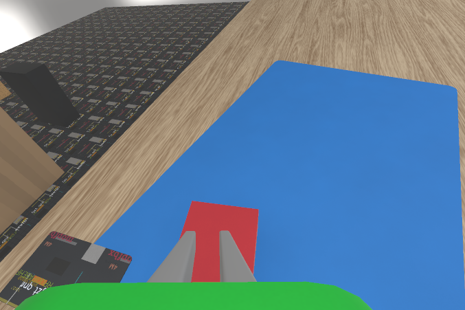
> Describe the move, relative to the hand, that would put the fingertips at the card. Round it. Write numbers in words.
eleven centimetres left, five centimetres down, five centimetres forward
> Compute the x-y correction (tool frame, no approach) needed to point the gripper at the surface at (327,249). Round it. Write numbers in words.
nine centimetres right, three centimetres down
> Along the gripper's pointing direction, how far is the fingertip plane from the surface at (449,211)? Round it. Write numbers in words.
six centimetres
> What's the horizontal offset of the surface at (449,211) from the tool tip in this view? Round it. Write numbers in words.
eighteen centimetres right
